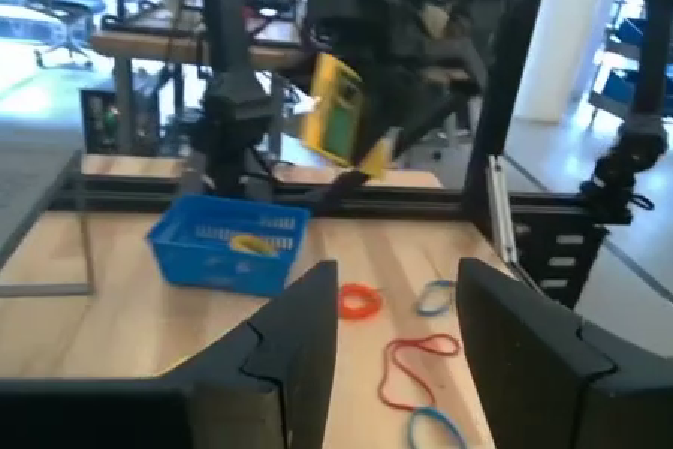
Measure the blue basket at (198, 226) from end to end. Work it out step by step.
Actual size ~ 16.3 cm
Edge pixels: (148, 235), (297, 254)
Size in pixels = sqrt((297 - 148)**2 + (254 - 235)**2) = 150 px
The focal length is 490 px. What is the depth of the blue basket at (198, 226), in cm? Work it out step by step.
Distance = focal length * actual size / size in pixels = 490 * 16.3 / 150 = 53.2 cm
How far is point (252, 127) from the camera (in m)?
0.606
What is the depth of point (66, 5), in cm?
362.7
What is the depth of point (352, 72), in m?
0.375
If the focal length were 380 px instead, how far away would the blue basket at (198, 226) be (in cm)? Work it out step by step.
Distance = focal length * actual size / size in pixels = 380 * 16.3 / 150 = 41.3 cm
